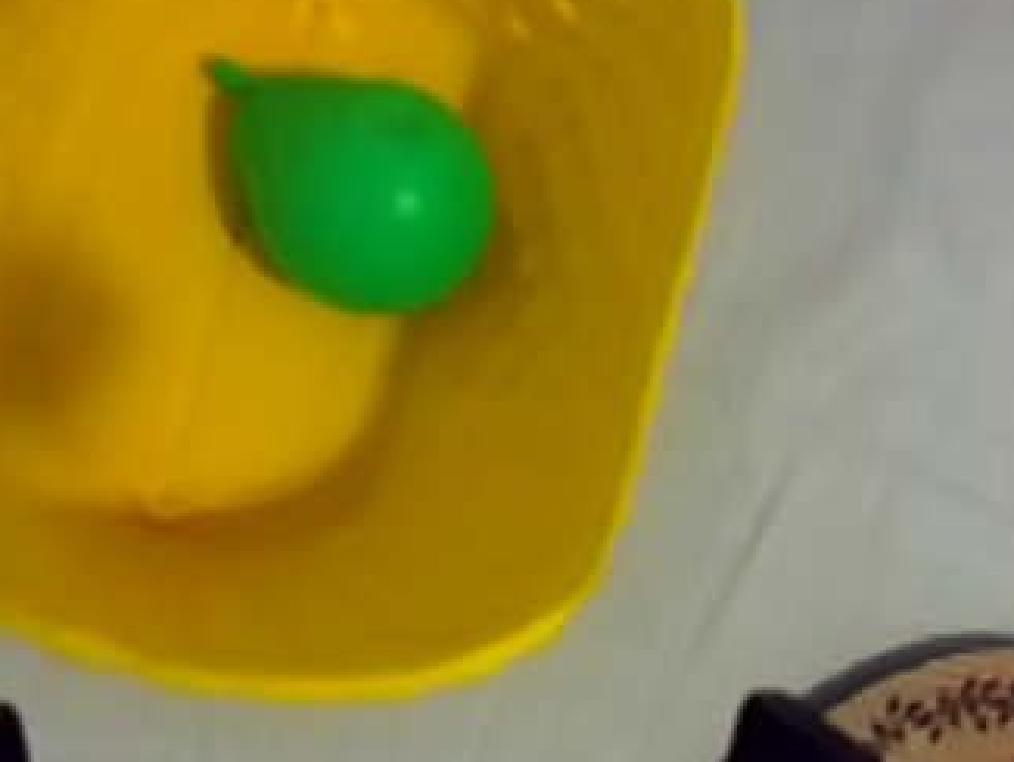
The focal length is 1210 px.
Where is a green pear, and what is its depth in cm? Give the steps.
Position in the image: (362, 188)
Edge pixels: (331, 306), (359, 78)
Size in pixels = sqrt((359 - 331)^2 + (306 - 78)^2) = 230 px
Actual size: about 6.3 cm
Depth = focal length * actual size / size in pixels = 1210 * 6.3 / 230 = 33.1 cm
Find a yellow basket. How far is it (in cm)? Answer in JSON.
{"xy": [533, 458], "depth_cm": 31.1}
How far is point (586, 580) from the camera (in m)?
0.27
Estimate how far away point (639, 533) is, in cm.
39.8
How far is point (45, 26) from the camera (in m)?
0.32
